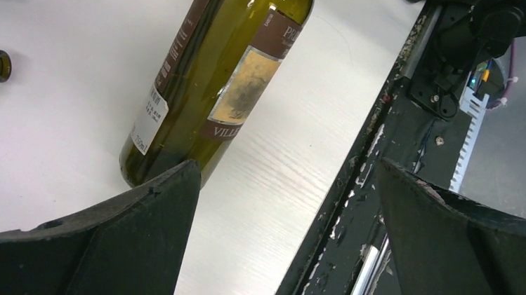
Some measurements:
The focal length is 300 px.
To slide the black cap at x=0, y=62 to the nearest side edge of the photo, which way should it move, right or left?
left
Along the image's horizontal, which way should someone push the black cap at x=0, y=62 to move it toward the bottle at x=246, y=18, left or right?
right
